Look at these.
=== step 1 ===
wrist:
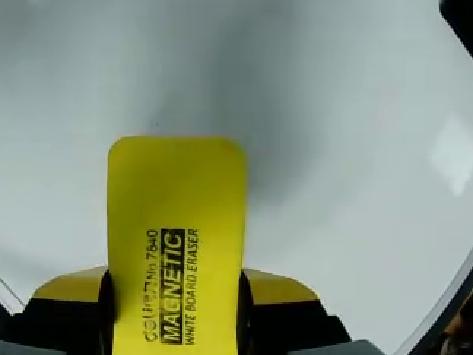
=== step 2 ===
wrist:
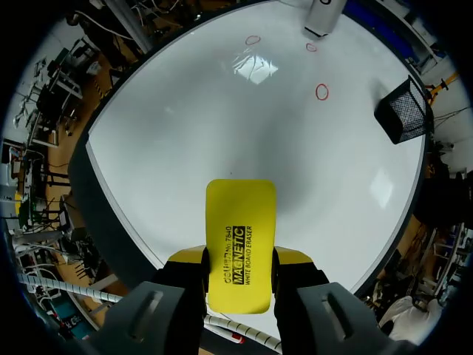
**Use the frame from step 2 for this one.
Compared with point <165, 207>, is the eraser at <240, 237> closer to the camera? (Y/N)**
Y.

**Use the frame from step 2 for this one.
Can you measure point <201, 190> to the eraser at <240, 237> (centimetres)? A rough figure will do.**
11cm.

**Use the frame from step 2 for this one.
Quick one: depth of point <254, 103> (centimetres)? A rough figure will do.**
19cm.

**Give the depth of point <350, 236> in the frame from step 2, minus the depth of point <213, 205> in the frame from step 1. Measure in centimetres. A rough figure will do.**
7cm.

